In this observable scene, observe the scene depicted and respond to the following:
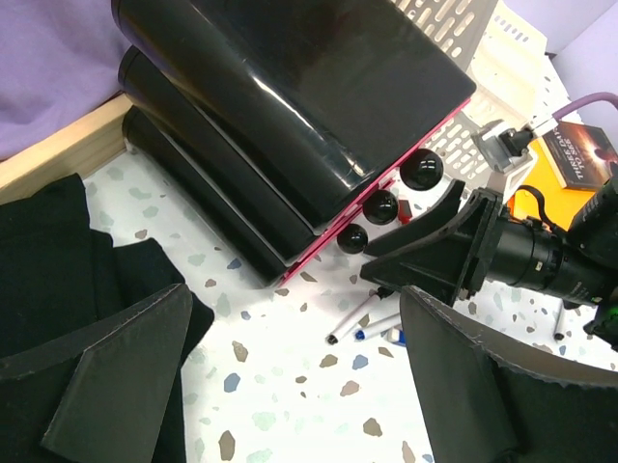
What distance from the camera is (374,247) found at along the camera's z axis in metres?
0.389

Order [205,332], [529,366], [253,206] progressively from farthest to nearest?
[205,332] → [253,206] → [529,366]

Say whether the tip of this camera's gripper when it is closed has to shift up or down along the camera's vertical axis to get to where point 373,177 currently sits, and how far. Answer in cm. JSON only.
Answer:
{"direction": "up", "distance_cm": 5.7}

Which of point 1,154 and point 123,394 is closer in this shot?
point 123,394

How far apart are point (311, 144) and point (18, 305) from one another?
0.193 meters

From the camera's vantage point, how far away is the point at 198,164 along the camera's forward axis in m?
0.284

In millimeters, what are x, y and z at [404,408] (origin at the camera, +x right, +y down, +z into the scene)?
(84, 163, 351)

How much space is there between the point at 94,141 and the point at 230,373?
0.221 meters

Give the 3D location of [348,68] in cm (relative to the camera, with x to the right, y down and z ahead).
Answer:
(2.1, -10.5, 23.8)

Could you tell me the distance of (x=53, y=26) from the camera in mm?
297

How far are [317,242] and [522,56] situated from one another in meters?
0.519

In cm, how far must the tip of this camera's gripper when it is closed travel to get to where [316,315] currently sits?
21.6

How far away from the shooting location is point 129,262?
0.263m

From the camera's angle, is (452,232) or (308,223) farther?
(452,232)

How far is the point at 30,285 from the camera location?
8.72 inches

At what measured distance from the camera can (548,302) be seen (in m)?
0.484

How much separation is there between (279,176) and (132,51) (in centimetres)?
16.0

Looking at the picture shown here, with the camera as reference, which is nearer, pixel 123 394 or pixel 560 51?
pixel 123 394

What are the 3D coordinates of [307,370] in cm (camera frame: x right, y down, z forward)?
(-0.7, 12.1, 33.3)

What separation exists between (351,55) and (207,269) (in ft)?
0.699

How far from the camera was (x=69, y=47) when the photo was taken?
0.305 metres

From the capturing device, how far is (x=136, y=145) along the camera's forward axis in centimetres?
33.4

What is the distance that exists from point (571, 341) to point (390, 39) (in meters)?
0.434

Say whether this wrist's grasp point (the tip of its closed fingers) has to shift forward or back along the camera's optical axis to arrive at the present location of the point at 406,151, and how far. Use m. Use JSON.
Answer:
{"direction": "forward", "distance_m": 0.078}

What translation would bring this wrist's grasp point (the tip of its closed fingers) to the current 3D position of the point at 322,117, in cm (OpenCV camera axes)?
(1.2, -9.1, 6.5)

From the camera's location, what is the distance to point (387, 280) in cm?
32.0

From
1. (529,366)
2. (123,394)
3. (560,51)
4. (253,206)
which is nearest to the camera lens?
(529,366)
